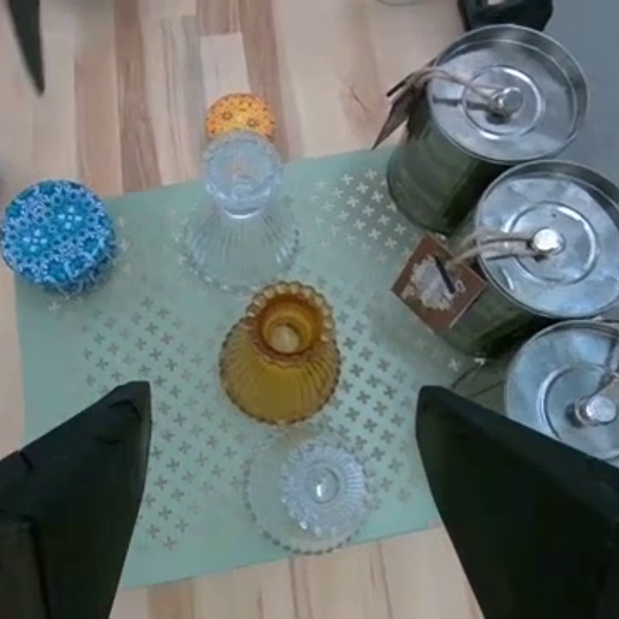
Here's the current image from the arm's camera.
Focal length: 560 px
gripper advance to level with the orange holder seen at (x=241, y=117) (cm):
43
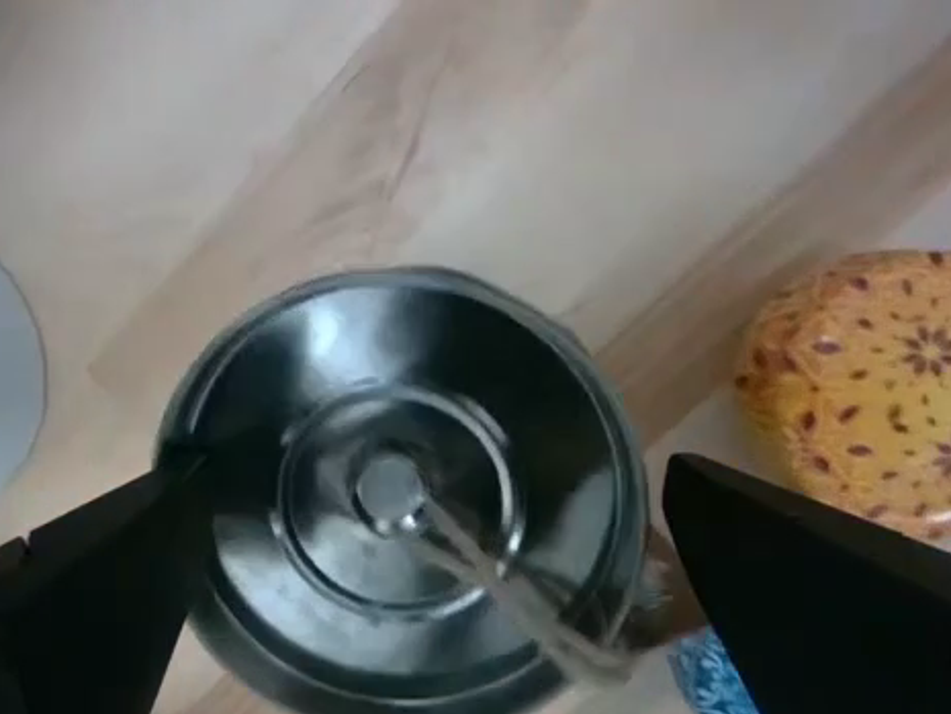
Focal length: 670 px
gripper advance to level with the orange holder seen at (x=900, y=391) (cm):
3
